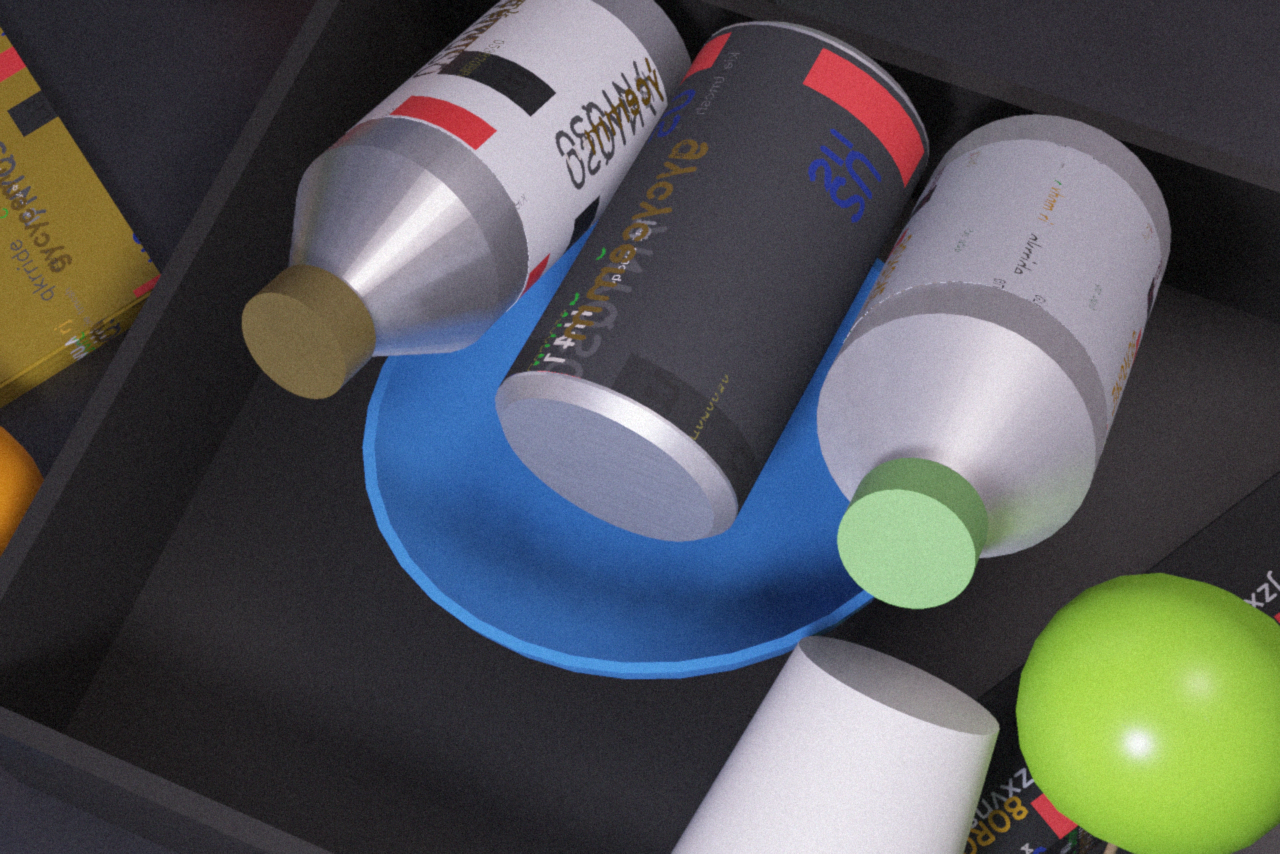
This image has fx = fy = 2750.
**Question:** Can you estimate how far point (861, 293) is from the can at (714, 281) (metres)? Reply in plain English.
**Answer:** distance from the can at (714, 281) to point (861, 293) is roughly 0.087 meters

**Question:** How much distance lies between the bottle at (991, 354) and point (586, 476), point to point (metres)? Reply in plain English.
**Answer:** The direct distance between the bottle at (991, 354) and point (586, 476) works out to 0.122 meters.

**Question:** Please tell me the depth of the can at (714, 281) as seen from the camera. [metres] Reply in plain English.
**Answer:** The picture puts the can at (714, 281) at a depth of 0.657 meters.

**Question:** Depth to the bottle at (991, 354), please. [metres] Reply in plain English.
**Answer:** The estimated depth of the bottle at (991, 354) from the camera is 0.600 meters.

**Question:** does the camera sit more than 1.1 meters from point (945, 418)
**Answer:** No

